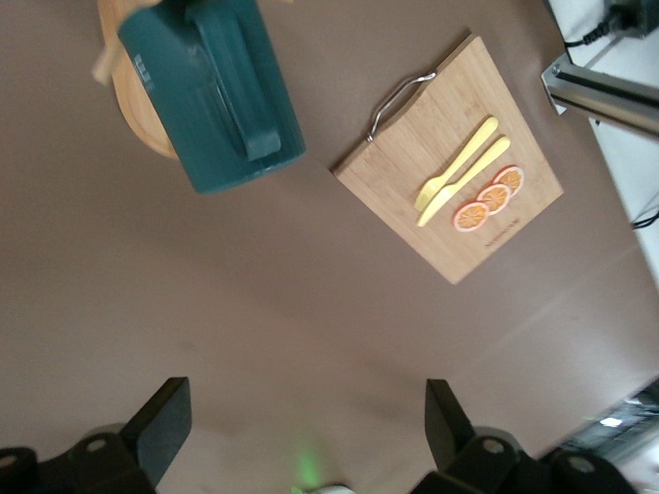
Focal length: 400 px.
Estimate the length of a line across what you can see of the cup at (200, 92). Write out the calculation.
Real size ~ 7.1 cm
Edges: (157, 112), (275, 59)
Size in pixels = sqrt((275 - 157)**2 + (112 - 59)**2) = 129 px
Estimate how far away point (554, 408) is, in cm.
120.2
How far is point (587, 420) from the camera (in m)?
1.341
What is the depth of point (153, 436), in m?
0.121
